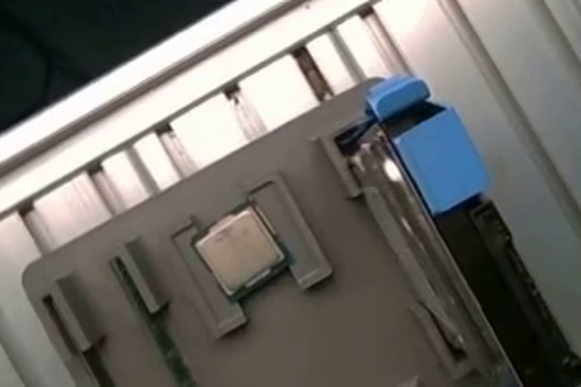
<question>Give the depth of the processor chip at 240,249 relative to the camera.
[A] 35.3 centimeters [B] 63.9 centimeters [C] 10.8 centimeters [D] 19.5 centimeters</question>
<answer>A</answer>
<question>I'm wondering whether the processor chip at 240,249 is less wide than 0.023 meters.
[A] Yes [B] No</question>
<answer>B</answer>
